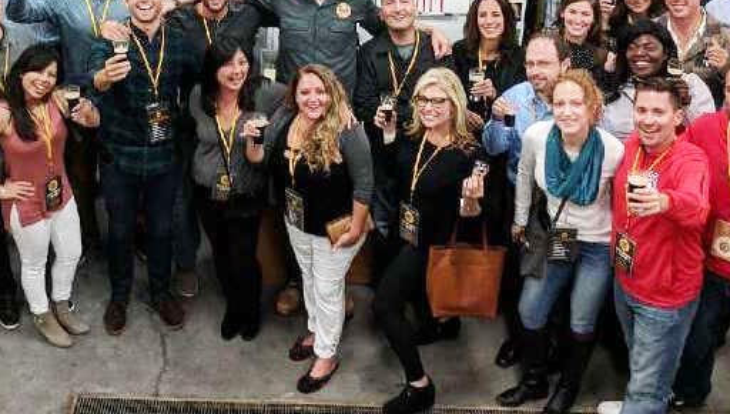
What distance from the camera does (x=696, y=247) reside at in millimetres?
3600

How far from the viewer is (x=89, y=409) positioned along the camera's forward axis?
14.4ft

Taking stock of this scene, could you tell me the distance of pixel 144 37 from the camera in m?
4.37

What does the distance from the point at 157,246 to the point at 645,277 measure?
7.32 feet

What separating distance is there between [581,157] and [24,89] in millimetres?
2191

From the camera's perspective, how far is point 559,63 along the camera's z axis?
13.5ft

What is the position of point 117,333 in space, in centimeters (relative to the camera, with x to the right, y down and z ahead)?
(-115, 58, 487)

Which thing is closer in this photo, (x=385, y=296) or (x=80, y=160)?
(x=385, y=296)

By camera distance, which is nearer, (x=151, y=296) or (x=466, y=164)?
(x=466, y=164)

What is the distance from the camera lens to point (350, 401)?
450 centimetres

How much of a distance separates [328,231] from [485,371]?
1.04 m

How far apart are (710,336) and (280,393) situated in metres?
1.74

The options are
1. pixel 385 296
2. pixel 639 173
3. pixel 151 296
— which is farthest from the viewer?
pixel 151 296

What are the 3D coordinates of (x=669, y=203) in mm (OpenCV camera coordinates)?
(962, -15, 3430)

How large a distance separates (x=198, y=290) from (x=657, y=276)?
2.45 meters

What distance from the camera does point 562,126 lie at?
3.81 meters

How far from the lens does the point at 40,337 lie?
15.8 feet

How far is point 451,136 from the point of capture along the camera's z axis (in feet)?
13.4

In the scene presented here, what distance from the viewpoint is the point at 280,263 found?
4956mm

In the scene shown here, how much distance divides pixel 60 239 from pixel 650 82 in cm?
257

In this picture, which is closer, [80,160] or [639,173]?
[639,173]

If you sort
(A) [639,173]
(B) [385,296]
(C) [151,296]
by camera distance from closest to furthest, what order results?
(A) [639,173] → (B) [385,296] → (C) [151,296]

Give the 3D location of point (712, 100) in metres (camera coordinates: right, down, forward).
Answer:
(1.36, -0.42, 4.24)
